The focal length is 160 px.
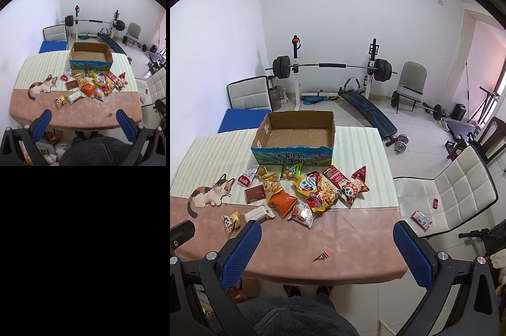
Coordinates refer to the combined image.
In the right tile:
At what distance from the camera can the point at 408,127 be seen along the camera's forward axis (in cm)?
222.1

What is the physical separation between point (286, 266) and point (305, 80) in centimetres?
240.7

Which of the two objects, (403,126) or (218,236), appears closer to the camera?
(218,236)

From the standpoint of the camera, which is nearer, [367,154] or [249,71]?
[367,154]

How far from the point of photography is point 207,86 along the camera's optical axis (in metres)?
0.783

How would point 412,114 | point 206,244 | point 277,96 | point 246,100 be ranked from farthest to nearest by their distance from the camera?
point 412,114, point 277,96, point 246,100, point 206,244

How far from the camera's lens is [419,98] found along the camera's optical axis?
6.494 ft

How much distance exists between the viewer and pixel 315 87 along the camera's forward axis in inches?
89.07

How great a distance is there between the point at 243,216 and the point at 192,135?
78.2cm

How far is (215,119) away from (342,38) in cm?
193.4

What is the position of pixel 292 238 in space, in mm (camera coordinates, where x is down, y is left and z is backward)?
(247, 160, -507)

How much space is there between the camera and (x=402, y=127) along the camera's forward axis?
7.175 ft

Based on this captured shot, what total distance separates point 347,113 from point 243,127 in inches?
61.72

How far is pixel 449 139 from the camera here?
222.4 centimetres

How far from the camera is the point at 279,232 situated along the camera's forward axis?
513 mm

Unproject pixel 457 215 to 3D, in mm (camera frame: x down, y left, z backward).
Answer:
(302, -804, -800)

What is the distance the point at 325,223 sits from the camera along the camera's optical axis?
1.812 ft
